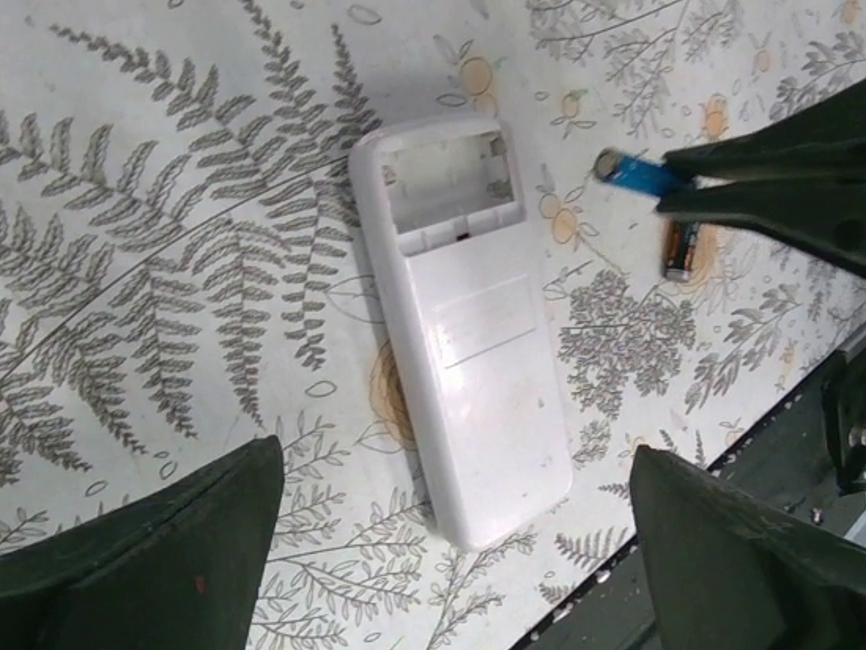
Quick one: fingertip distance to the blue battery near (629, 172)? Reply in plain English.
=> It measures 103 mm.
